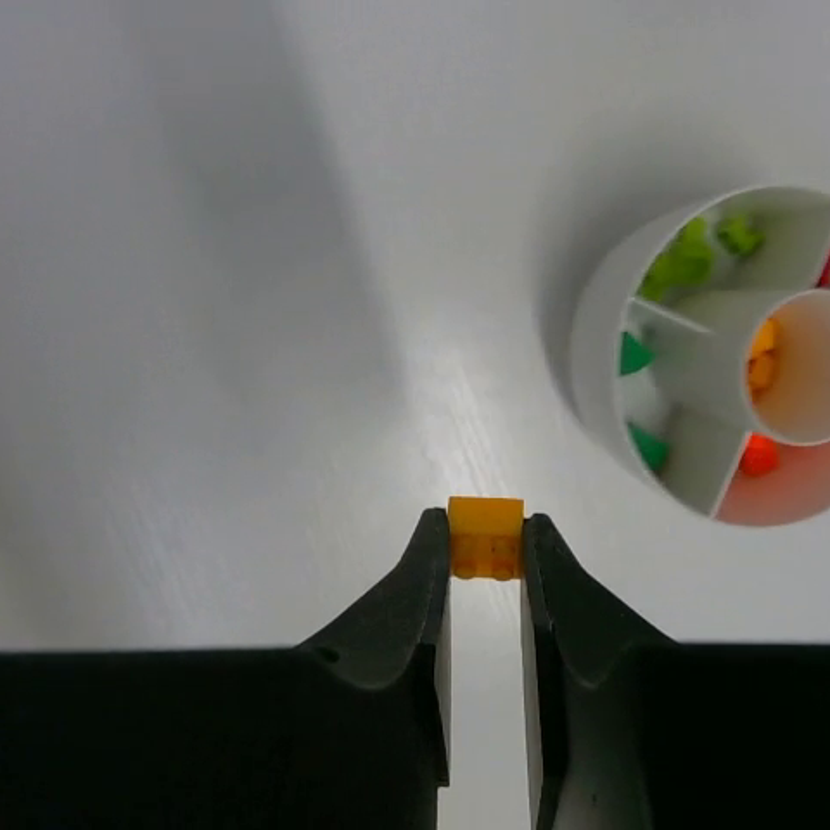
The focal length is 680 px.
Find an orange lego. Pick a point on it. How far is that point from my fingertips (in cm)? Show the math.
Where the fingertips would meet: pixel (489, 522), depth ≈ 14.9 cm
Orange lego: pixel (486, 526), depth ≈ 13.5 cm
Ahead = object depth - fingertip depth = 13.5 - 14.9 = -1.4 cm
Right of the fingertips ≈ 0.0 cm
Down from the fingertips ≈ -0.1 cm
Straight-line distance = √(ahead² + right² + down²) = √((-1.4)² + 0.0² + (-0.1)²) = 1.4 cm
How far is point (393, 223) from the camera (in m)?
0.336
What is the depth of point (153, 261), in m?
0.319
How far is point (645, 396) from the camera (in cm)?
34.4
